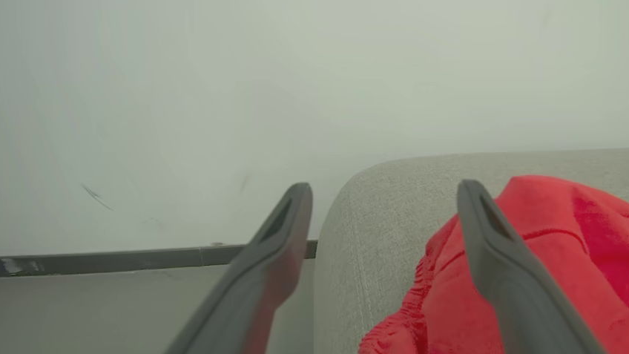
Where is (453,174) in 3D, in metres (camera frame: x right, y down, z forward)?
(0.146, -0.004, 0.373)

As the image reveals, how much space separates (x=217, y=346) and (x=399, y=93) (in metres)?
0.615

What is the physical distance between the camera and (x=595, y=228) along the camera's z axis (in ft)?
0.474

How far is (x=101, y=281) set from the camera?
0.774 m

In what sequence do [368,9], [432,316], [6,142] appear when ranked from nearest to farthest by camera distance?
[432,316] → [368,9] → [6,142]

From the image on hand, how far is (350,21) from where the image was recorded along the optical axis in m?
0.581

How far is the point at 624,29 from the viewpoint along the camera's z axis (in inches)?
22.06

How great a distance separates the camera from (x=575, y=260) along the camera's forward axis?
0.117 m

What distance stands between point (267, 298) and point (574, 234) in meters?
0.115

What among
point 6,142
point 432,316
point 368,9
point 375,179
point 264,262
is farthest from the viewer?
point 6,142

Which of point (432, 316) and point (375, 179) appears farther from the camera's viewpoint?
point (375, 179)

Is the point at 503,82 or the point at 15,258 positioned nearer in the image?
the point at 503,82

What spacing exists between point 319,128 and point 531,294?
609mm

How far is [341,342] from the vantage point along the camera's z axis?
0.874 feet

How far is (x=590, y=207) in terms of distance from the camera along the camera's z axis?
0.480 ft

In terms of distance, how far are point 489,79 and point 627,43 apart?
24.2cm

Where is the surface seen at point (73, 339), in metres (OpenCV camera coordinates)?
(-0.406, 0.276, 0.651)

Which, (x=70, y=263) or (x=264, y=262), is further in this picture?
(x=70, y=263)

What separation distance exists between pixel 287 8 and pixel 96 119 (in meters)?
0.363

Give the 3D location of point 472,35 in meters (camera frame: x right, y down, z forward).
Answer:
(0.253, -0.227, 0.581)

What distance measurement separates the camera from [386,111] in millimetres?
647

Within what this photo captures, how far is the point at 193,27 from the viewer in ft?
1.952

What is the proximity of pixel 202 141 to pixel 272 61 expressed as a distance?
0.188 m
